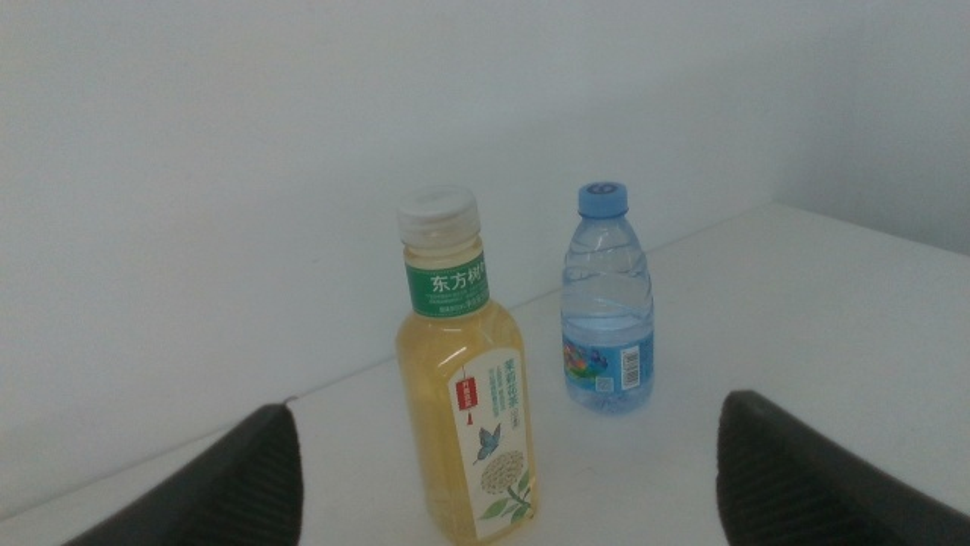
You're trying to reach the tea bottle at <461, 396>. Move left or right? Left, as far as I can tell.
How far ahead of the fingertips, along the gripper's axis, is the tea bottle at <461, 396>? Approx. 201 mm.
